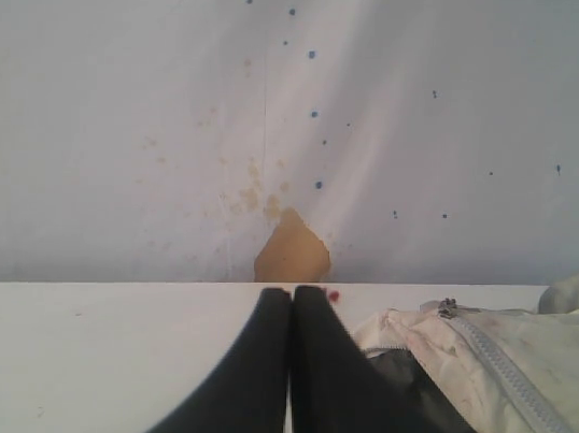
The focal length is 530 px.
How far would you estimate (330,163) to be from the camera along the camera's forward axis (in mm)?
761

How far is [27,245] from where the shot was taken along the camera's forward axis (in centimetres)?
80.1

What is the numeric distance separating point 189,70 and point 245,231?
0.247 meters

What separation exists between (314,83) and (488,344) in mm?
465

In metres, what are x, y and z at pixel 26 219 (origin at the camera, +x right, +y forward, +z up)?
(-0.389, 0.788, -0.004)

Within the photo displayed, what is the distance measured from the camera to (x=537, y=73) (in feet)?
2.354

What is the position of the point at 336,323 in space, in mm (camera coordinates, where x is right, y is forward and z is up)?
(9, 100, -20)

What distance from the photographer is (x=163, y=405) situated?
509 millimetres

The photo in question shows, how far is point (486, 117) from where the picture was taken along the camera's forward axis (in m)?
0.738

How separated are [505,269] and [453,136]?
22.0 cm

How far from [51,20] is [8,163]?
0.215 m

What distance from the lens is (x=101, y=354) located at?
595 mm

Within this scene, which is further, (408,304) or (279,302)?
(408,304)

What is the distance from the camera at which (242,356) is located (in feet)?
0.285

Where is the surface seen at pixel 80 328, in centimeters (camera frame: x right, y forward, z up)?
(-25.1, 64.9, -13.3)

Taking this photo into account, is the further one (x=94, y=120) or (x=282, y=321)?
(x=94, y=120)

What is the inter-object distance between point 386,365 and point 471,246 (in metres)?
0.412

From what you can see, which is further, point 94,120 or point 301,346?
point 94,120

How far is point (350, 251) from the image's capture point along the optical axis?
803 millimetres

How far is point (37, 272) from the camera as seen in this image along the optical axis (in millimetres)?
815

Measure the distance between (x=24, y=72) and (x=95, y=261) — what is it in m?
0.289
